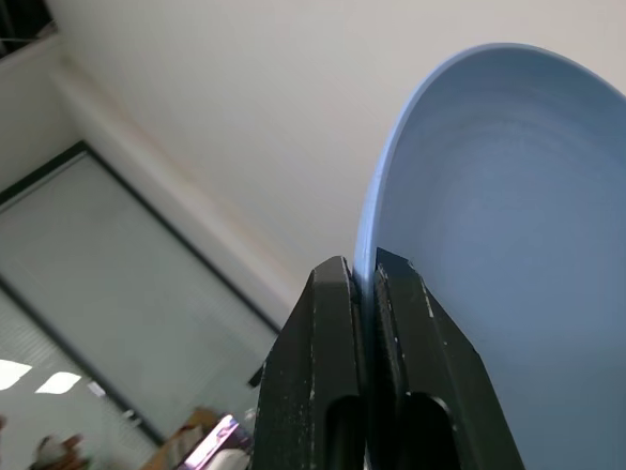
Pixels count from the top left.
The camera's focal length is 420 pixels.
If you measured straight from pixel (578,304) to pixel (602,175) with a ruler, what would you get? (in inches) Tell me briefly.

The segment joining pixel (578,304) and pixel (602,175) has a length of 2.4 in.

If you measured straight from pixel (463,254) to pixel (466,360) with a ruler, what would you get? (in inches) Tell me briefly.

The segment joining pixel (463,254) and pixel (466,360) has a length of 2.9 in.

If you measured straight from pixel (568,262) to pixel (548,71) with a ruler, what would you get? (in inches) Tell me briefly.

The segment joining pixel (568,262) and pixel (548,71) has a length of 2.7 in.

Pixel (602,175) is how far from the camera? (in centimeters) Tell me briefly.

In camera coordinates, pixel (602,175) has a depth of 16.8 cm.

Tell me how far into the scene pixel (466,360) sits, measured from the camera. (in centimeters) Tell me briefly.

From where the picture was taken, pixel (466,360) is about 6.5 cm away.

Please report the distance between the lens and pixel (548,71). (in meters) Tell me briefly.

Pixel (548,71) sits 0.150 m from the camera.

